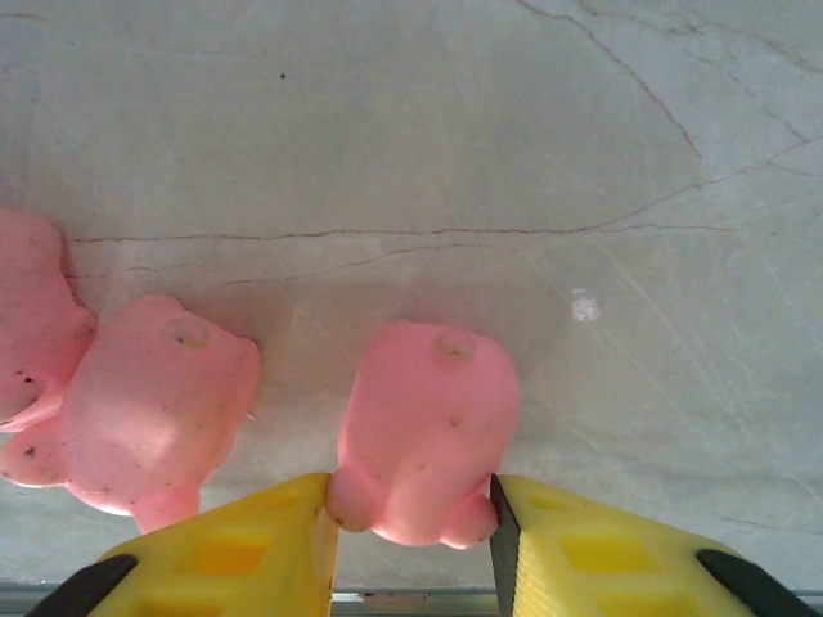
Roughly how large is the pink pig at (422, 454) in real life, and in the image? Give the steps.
Physical size ≈ 3.8 cm
Opposite edges: (405, 545), (448, 327)
Size in pixels = √((448 - 405)² + (545 - 327)²) = 222 px
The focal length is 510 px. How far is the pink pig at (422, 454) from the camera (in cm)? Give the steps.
Depth = focal length · physical size / size in pixels = 510 · 3.8 / 222 = 8.7 cm
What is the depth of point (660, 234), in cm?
8.9
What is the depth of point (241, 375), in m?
0.094
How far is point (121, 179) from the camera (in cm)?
9.1
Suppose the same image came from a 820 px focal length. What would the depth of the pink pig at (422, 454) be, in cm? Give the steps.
Depth = focal length · physical size / size in pixels = 820 · 3.8 / 222 = 14.0 cm
